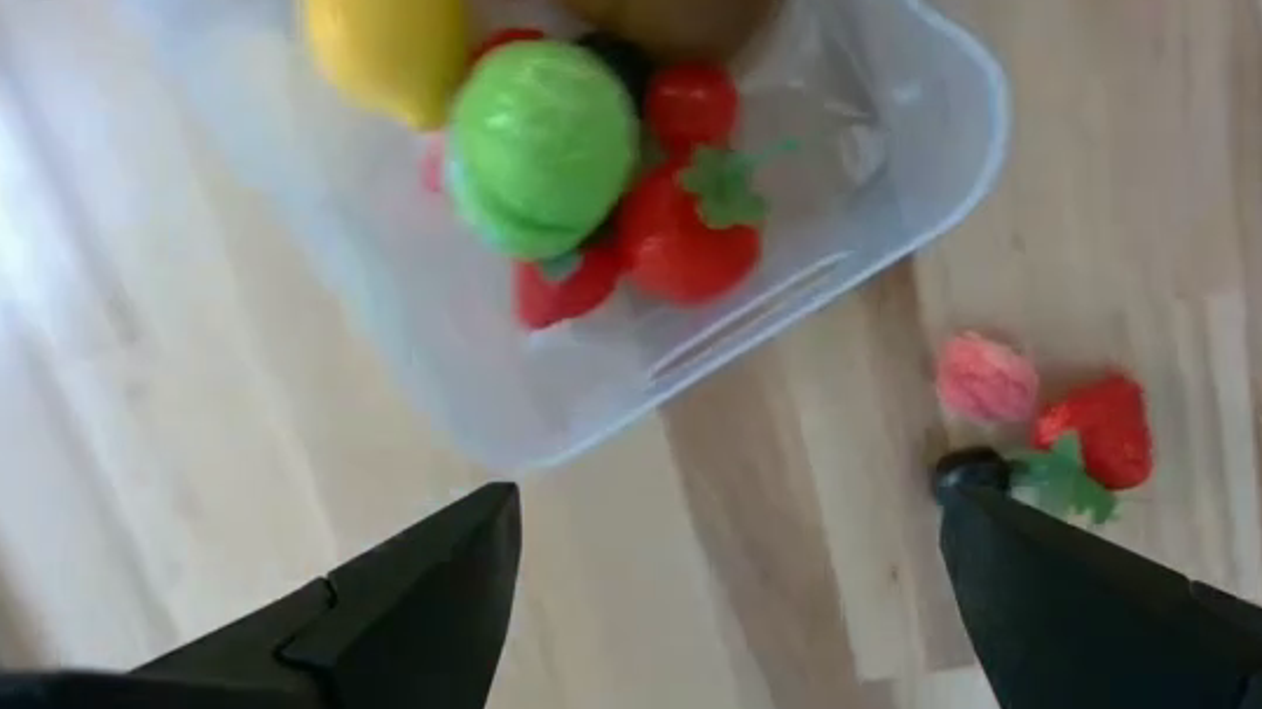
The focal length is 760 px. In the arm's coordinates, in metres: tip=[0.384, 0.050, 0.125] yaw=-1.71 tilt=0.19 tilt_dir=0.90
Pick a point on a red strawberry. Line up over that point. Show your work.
Red strawberry: pixel (1096, 427)
Spot straight below the gripper: (786, 348)
Offset right in the image ≈ 0.085 m
Offset up in the image ≈ -0.015 m
Image right, in the arm's axes = (cos(yaw), sin(yaw)) = (cos(-1.71), sin(-1.71)) = (-0.139, -0.990)
Image up, in the arm's axes = (-sin(yaw), cos(yaw)) = (0.990, -0.139)
Move = offset right × image right + offset up × image up = 0.085 × (-0.139, -0.990) + (-0.015) × (0.990, -0.139) = (-0.027, -0.082) m
New position = tip + move = (0.384, 0.050) + (-0.027, -0.082) = (0.357, -0.032) m
Distance to move = √((-0.027)² + (-0.082)²) = 0.086 m
Already lined up (within 0.02 m)? 0.086 ≥ 0.02, so no
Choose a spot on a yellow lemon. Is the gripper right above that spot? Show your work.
Yellow lemon: pixel (382, 22)
Spot straight below the gripper: (786, 348)
Offset right in the image ≈ -0.100 m
Offset up in the image ≈ 0.089 m
Image right, in the arm's axes = (cos(yaw), sin(yaw)) = (cos(-1.71), sin(-1.71)) = (-0.139, -0.990)
Image up, in the arm's axes = (-sin(yaw), cos(yaw)) = (0.990, -0.139)
Move = offset right × image right + offset up × image up = -0.100 × (-0.139, -0.990) + 0.089 × (0.990, -0.139) = (0.102, 0.087) m
New position = tip + move = (0.384, 0.050) + (0.102, 0.087) = (0.486, 0.137) m
Distance to move = √(0.102² + 0.087²) = 0.134 m
Lined up (within 0.02 m)? 0.134 ≥ 0.02, so no
